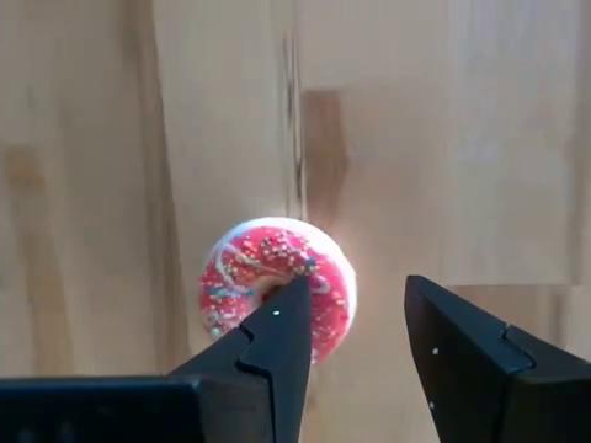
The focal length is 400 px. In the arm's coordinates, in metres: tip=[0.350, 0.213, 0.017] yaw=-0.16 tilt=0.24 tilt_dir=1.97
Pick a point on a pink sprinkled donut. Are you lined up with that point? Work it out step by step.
Pink sprinkled donut: pixel (255, 277)
Where the gripper would land: (366, 273)
Gap right in the image: about -0.029 m
Gap up in the image: about 0.004 m
Image right, in the arm's axes = (cos(yaw), sin(yaw)) = (cos(-0.16), sin(-0.16)) = (0.987, -0.159)
Image up, in the arm's axes = (-sin(yaw), cos(yaw)) = (0.159, 0.987)
Move = gap right * image right + gap up * image up = -0.029 * (0.987, -0.159) + 0.004 * (0.159, 0.987) = (-0.028, 0.009) m
Target = tip + move = (0.350, 0.213) + (-0.028, 0.009) = (0.322, 0.222) m
Length of the move = sqrt((-0.028)^2 + 0.009^2) = 0.029 m
Lined up (within 0.02 m)? 0.029 >= 0.02, so no
